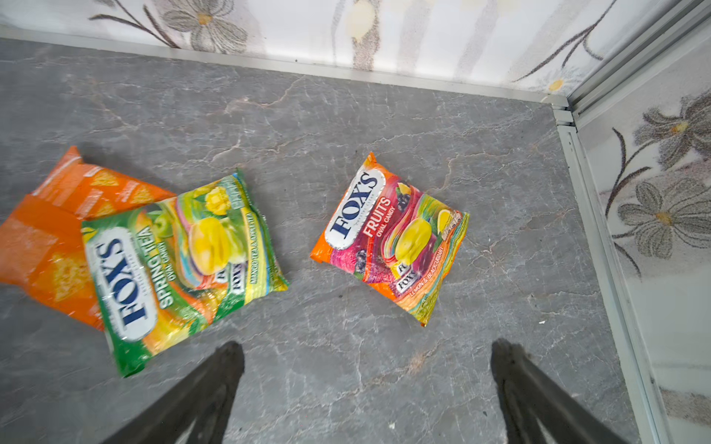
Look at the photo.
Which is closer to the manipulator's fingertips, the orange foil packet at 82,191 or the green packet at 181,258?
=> green packet
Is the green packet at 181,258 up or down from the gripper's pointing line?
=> down
